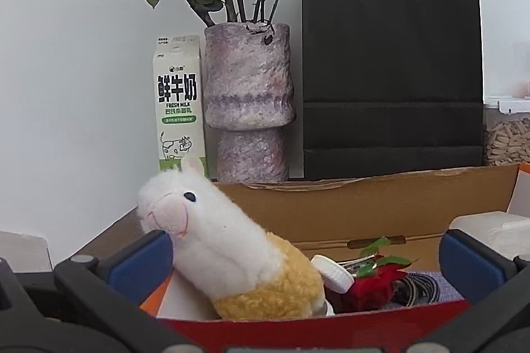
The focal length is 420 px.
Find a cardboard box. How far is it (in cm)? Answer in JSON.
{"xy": [336, 219], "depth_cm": 39.4}
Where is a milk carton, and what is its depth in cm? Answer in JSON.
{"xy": [177, 59], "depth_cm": 59.9}
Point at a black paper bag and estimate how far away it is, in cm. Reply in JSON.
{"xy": [392, 36], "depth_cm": 56.2}
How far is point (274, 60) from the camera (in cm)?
57.8
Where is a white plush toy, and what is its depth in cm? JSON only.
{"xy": [252, 274], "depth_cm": 20.6}
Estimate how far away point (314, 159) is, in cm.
57.9
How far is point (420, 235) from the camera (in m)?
0.40
